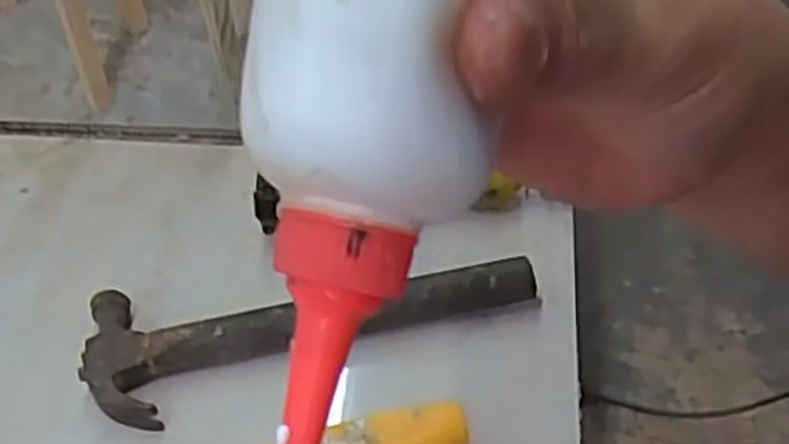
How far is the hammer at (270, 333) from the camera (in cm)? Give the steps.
Edge pixels: (90, 336), (534, 300)
Physical size parallel to the image plane ~ 27.2 cm
Size in the image = sqrt((534 - 90)**2 + (336 - 300)**2) = 445 px
Focal length ~ 880 px
Distance = focal length * physical size / size in the image = 880 * 27.2 / 445 = 53.8 cm
